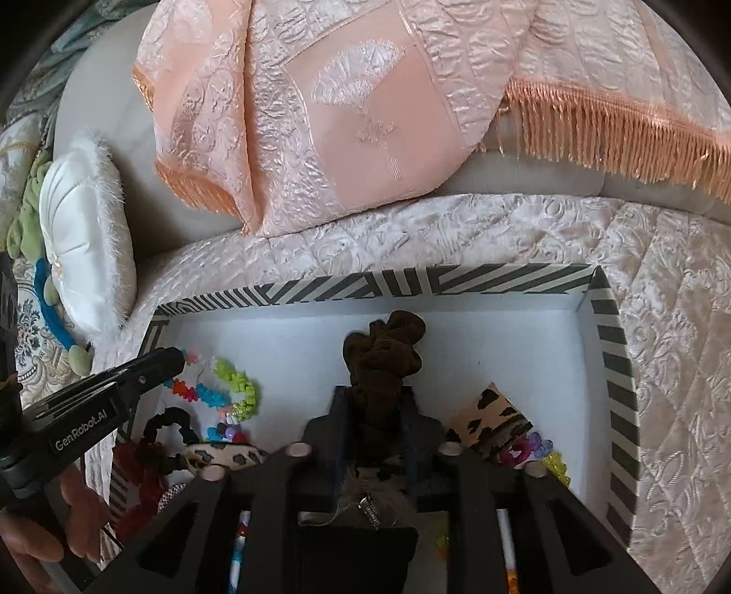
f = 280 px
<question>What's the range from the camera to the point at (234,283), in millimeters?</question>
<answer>246 millimeters</answer>
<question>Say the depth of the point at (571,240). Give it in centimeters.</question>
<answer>14.2 centimeters</answer>
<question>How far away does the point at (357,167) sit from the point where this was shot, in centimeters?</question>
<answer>17.4 centimeters</answer>
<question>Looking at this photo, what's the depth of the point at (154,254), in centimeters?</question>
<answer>43.1 centimeters</answer>
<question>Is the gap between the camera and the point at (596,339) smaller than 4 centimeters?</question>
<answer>no</answer>
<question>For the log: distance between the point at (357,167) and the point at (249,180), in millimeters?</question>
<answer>111 millimeters</answer>
